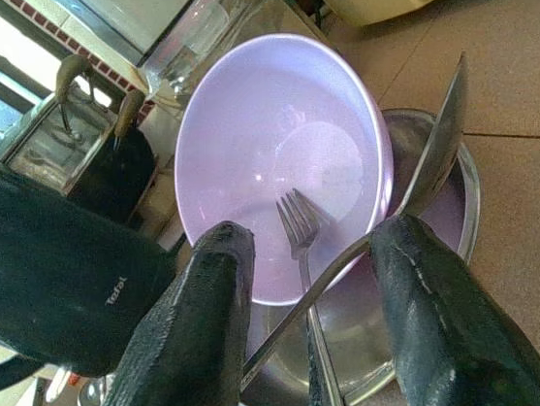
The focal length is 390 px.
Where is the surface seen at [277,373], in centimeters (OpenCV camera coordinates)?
(0.4, 8.9, 20.1)

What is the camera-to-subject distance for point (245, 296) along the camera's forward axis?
0.081 metres

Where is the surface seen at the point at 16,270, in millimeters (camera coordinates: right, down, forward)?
(-216, 58, 336)

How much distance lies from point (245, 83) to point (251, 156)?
47mm

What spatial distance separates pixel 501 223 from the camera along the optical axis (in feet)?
0.548

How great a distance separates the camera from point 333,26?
0.428 meters

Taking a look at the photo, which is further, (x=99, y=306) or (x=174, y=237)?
(x=174, y=237)

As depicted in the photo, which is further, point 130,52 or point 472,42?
point 130,52

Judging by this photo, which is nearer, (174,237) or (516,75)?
(516,75)

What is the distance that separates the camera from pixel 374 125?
0.162 metres

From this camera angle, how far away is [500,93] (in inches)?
8.22

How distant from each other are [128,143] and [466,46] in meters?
0.425

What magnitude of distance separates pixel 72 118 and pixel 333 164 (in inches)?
17.62

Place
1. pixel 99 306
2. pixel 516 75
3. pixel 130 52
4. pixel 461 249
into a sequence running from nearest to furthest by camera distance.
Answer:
pixel 461 249
pixel 516 75
pixel 130 52
pixel 99 306

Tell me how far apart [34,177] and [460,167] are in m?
0.514

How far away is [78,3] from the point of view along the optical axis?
29.0 centimetres

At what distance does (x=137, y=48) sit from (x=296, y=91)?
160 mm

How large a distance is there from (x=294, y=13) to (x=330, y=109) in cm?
14.0

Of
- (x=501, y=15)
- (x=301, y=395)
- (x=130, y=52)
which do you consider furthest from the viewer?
(x=130, y=52)

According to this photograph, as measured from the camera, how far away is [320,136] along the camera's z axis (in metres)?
0.225

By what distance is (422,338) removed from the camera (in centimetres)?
6.7

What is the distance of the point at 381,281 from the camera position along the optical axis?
0.092m

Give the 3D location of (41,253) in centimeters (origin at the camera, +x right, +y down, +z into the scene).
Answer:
(-20.0, 4.5, 34.3)
